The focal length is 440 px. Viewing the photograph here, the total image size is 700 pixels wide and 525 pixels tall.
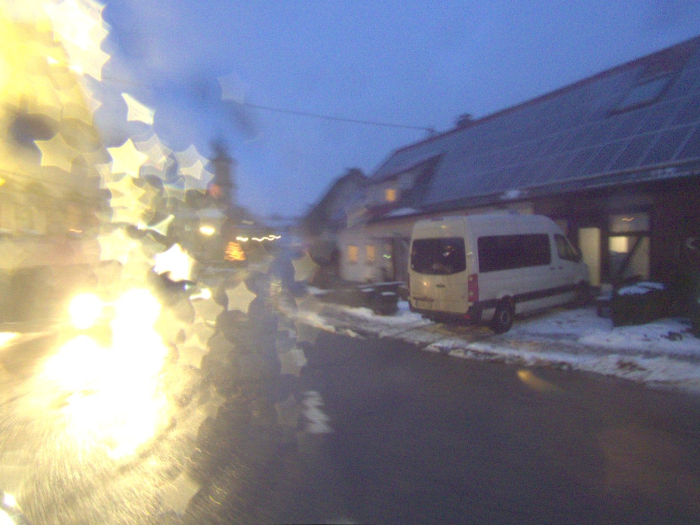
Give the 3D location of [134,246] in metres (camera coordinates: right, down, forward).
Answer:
(-20.72, -1.52, 40.95)

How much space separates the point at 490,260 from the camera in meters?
9.61

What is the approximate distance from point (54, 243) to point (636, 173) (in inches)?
697

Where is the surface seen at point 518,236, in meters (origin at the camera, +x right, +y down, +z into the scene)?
(3.74, -0.57, 9.96)

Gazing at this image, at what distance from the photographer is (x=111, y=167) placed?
719 inches

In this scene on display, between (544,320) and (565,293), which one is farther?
(565,293)

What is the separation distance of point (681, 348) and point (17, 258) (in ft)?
54.2

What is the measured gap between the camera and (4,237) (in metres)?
12.0

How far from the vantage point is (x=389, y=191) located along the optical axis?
2373 cm

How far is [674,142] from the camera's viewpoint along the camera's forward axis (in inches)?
444

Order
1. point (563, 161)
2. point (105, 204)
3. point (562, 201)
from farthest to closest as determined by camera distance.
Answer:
point (105, 204) → point (562, 201) → point (563, 161)

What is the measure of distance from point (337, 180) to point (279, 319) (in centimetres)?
3956

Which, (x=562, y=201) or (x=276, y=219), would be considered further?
(x=276, y=219)

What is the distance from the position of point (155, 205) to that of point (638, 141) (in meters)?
41.1

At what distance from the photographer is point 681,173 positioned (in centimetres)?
1059

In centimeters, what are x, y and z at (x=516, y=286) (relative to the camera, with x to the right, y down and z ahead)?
(378, 54, 1015)

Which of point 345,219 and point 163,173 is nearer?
point 345,219

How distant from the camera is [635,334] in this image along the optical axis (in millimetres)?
8805

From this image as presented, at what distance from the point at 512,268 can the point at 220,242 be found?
73141 millimetres

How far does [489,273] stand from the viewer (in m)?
9.52

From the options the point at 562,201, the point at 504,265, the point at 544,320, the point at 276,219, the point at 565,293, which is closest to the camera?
the point at 504,265

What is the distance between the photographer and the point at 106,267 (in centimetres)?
1796

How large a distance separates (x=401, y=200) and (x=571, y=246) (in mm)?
10798
